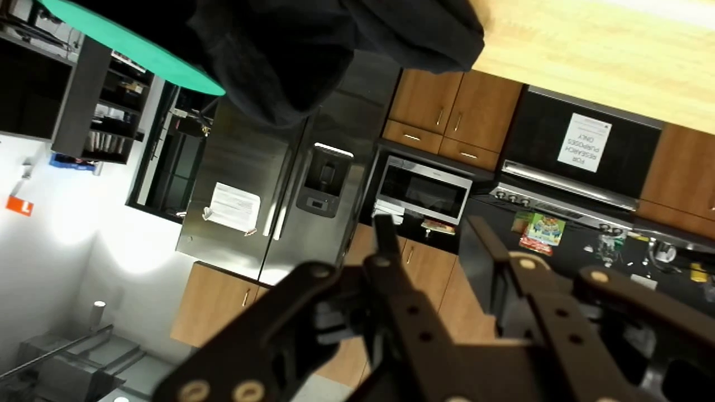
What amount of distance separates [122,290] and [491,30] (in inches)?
177.78

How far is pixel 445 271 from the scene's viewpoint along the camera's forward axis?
213.7cm

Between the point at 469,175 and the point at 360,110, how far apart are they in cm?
66.5

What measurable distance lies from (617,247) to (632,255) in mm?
87

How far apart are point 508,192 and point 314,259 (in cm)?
104.0

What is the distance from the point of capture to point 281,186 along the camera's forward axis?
192.5 cm

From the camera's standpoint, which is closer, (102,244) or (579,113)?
(579,113)

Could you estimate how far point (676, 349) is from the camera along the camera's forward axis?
0.097 m

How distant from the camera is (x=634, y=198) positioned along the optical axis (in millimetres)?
1963

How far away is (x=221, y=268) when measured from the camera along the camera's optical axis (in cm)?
202.6

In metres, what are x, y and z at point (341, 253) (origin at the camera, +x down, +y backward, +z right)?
(0.245, -1.912, -0.080)

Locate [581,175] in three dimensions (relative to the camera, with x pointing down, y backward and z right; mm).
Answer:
(-126, -2033, 1111)

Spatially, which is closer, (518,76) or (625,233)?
(518,76)

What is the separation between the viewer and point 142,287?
398.2 cm

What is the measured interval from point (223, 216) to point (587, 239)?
6.270 ft

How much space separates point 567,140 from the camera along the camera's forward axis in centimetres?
204.4

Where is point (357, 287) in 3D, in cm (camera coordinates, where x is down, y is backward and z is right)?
(2.6, -12.0, 0.0)

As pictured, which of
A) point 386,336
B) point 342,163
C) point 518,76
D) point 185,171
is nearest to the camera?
point 386,336

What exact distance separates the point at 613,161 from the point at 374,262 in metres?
2.281

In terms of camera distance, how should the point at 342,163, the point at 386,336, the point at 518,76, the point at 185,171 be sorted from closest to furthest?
the point at 386,336 → the point at 518,76 → the point at 342,163 → the point at 185,171

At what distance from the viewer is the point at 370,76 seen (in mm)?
1898

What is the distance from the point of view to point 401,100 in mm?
2056

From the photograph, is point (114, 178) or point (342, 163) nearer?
point (342, 163)
